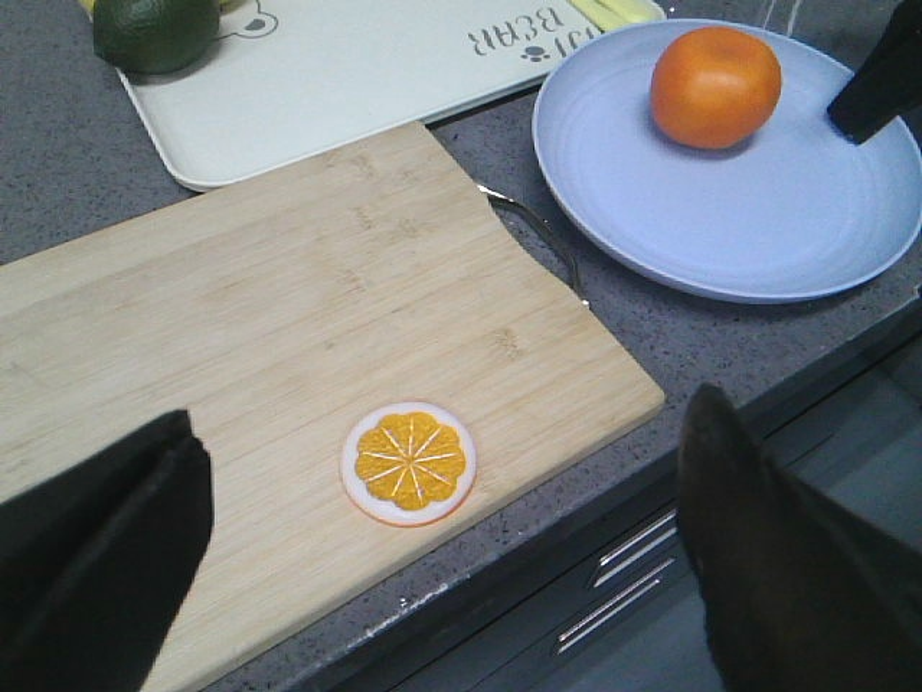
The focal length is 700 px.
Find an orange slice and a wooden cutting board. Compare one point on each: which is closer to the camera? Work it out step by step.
Orange slice: pixel (408, 469), depth ≈ 30.3 cm
Wooden cutting board: pixel (340, 284), depth ≈ 36.7 cm
Comparison: 30.3 < 36.7
Closer to the camera: orange slice
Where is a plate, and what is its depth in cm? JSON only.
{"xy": [793, 215], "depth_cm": 42.3}
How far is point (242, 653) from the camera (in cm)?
26.3
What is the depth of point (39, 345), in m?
0.340
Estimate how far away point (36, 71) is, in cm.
49.9
